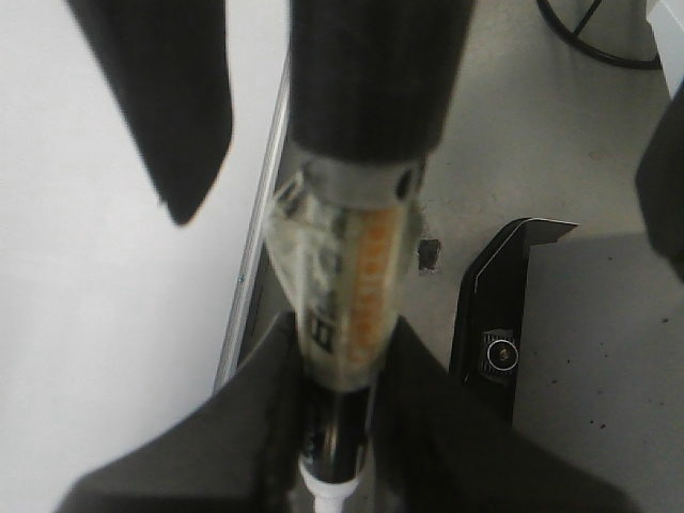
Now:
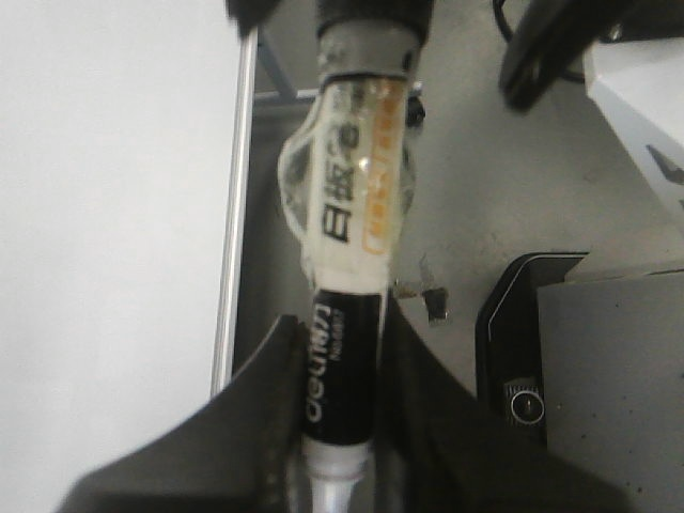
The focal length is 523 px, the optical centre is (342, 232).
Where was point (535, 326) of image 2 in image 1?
[522, 282]
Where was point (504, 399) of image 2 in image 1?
[481, 346]
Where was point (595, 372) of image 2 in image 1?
[577, 321]
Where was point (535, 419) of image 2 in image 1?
[509, 367]
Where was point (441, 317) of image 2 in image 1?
[431, 268]
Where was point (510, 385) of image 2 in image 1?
[488, 334]
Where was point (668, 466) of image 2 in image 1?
[635, 404]
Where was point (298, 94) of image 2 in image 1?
hidden
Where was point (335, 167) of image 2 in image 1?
moved
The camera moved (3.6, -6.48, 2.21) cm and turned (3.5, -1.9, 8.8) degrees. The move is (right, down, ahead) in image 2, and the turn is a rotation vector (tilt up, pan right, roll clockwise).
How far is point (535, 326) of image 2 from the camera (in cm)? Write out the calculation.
Match in image 1: (522, 282)
Lens distortion: small
With the camera's turn undone = (522, 282) rotated by (-3.5, 1.9, -8.8) degrees = (551, 285)
Disparity in y = 285 - 326 = -41 px
Pixels from centre = 285 - 232 = 53 px
Depth = (focal length · move down - pixels from centre · move ahead) / disparity = (523 · (-6.48) - 53 · 2.21) / (-41) = (-3389.04 - 117.13) / (-41) = -3506.17 / (-41) = 85.5 cm
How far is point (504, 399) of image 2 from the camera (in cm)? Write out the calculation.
Match in image 1: (481, 346)
Lens distortion: small
With the camera's turn undone = (481, 346) rotated by (-3.5, 1.9, -8.8) degrees = (521, 356)
Disparity in y = 356 - 399 = -43 px
Pixels from centre = 356 - 232 = 124 px
Depth = (focal length · move down - pixels from centre · move ahead) / disparity = (523 · (-6.48) - 124 · 2.21) / (-43) = (-3389.04 - 274.04) / (-43) = -3663.08 / (-43) = 85.2 cm
